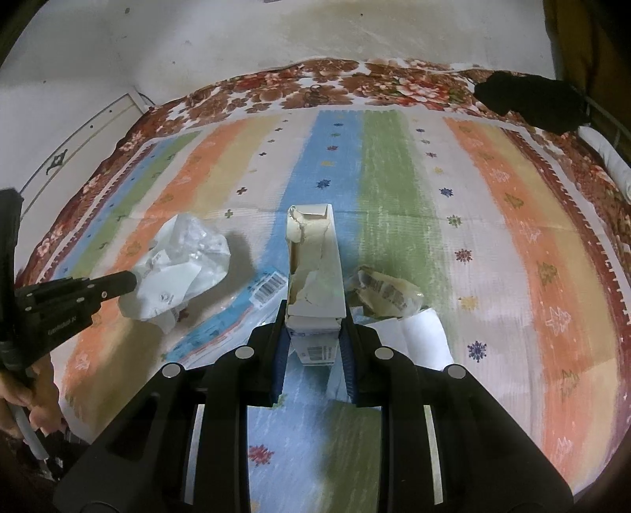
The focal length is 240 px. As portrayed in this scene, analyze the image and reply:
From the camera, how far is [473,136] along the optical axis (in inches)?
17.01

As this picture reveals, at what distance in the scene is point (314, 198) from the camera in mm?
350

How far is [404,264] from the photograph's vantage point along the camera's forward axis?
26.1cm

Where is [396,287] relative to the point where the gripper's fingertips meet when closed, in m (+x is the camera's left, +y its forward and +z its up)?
(-0.075, 0.082, 0.001)

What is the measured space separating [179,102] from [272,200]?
100.7 centimetres

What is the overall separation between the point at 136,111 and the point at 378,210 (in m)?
1.382

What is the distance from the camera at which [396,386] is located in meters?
0.060

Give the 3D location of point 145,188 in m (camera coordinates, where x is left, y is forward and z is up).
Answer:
(0.433, 0.503, 0.157)

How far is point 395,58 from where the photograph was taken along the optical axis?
2.263 ft

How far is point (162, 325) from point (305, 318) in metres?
0.190

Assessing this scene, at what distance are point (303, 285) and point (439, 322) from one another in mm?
165

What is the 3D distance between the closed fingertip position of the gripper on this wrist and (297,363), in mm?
108

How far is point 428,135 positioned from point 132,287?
1.866ft

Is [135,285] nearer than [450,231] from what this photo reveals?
Yes

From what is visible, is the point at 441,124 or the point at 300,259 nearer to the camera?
the point at 300,259

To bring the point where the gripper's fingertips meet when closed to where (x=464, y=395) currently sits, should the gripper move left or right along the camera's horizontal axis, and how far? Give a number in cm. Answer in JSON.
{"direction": "right", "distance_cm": 4.4}

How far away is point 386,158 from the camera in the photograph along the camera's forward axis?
395 millimetres

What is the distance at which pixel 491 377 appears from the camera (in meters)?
0.162

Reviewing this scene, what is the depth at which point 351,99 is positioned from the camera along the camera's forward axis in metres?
0.614

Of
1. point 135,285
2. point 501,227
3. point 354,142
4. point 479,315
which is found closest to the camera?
point 135,285

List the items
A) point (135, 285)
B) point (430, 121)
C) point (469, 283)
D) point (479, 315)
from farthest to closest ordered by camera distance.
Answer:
point (430, 121), point (469, 283), point (479, 315), point (135, 285)

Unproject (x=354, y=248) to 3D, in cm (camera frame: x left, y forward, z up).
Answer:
(-4.8, 28.4, 0.1)

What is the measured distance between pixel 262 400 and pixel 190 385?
0.026 meters

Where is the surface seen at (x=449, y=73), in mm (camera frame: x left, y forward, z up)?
(-505, 611, 652)

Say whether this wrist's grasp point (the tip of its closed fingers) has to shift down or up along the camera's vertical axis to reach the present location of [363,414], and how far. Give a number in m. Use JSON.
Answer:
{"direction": "down", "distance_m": 0.105}

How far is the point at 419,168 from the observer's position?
1.205ft
